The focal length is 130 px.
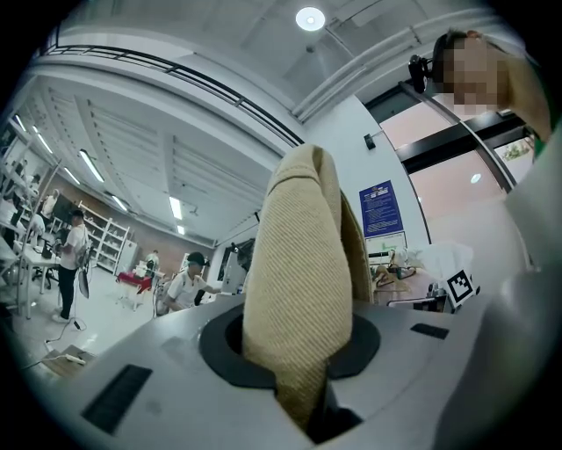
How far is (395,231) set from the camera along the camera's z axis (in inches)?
30.29

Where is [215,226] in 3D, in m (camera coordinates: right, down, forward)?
(-2.194, 0.054, 4.037)

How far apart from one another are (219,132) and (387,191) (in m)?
1.573

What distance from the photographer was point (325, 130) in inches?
80.86

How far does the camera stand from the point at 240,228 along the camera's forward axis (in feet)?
11.621

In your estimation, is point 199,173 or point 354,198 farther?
point 199,173

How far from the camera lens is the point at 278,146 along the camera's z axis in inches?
52.66

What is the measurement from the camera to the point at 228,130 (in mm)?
1091

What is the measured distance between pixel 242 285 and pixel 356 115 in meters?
2.778

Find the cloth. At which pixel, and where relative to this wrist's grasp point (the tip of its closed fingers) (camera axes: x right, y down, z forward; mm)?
(303,281), offset (1, -28, -54)

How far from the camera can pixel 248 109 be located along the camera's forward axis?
1615 millimetres

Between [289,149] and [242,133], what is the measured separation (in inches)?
21.88

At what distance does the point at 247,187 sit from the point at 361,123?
193.1cm

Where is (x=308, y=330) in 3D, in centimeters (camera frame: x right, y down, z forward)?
(1.1, 4.7, 4.9)

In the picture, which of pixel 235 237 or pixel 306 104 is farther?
pixel 235 237

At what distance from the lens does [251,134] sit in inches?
47.82

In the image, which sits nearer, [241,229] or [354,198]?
[354,198]

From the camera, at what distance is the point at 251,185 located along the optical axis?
195.9 centimetres
